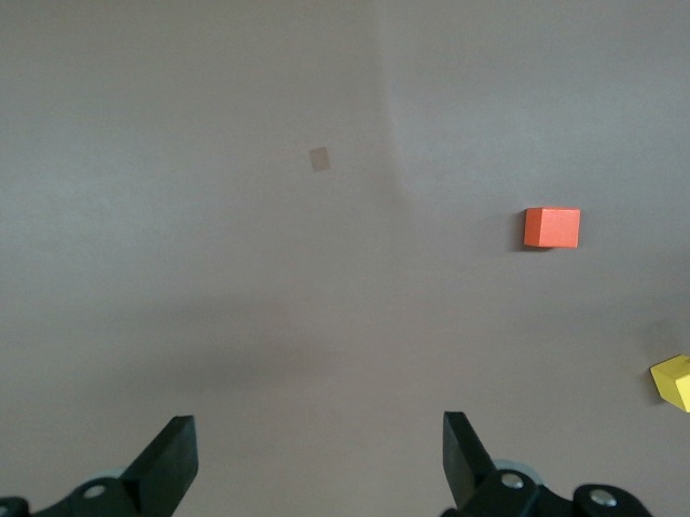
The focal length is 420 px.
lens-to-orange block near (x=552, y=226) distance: 51.6 cm
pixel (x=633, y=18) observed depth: 53.1 cm
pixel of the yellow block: (x=674, y=379)
